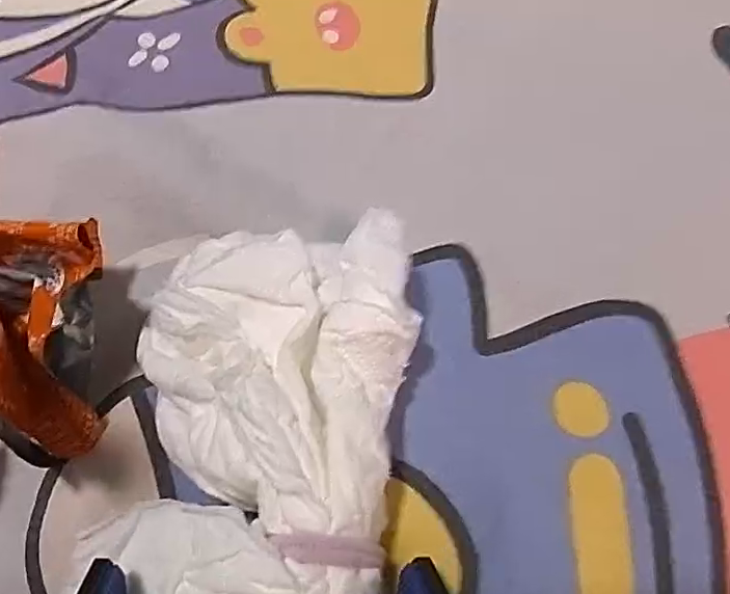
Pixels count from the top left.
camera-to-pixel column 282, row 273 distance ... 137mm
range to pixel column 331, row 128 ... 179mm
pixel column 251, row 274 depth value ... 137mm
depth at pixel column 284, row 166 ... 174mm
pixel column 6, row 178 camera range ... 183mm
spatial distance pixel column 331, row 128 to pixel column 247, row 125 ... 25mm
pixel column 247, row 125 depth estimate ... 182mm
